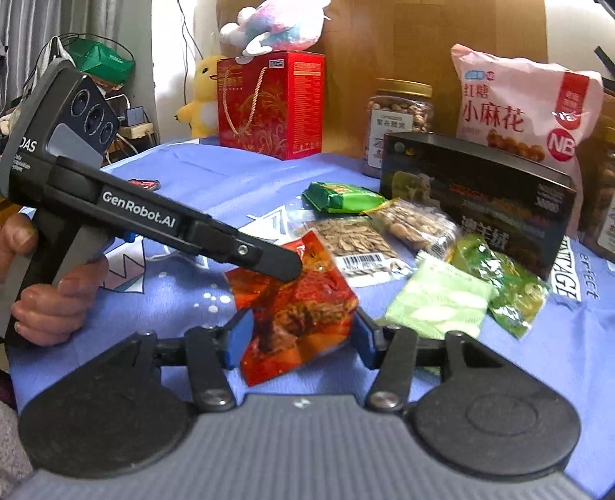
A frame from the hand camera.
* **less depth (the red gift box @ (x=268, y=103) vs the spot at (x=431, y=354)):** The spot at (x=431, y=354).
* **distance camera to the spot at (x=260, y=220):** 27.3 cm.
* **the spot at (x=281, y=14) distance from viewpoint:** 35.0 cm.
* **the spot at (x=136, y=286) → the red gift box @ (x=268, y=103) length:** 39.1 cm.
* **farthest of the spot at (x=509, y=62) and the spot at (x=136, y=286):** The spot at (x=509, y=62).
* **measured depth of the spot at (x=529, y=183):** 17.4 cm.
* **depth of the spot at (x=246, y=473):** 3.7 cm.
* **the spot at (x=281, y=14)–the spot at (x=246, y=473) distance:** 52.3 cm.
